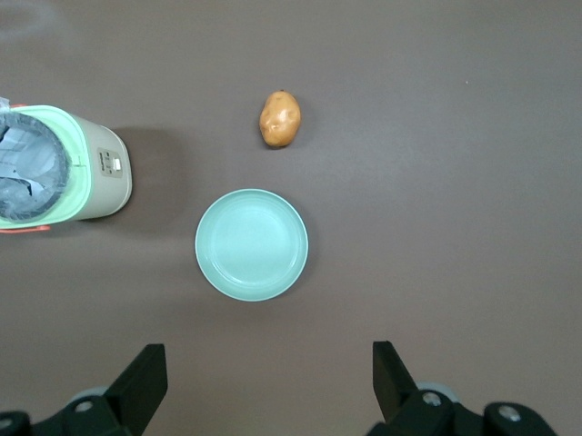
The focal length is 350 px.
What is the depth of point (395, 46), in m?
0.611
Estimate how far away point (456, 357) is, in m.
0.643
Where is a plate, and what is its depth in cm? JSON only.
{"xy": [252, 243], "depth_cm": 63.1}
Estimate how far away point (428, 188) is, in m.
0.625
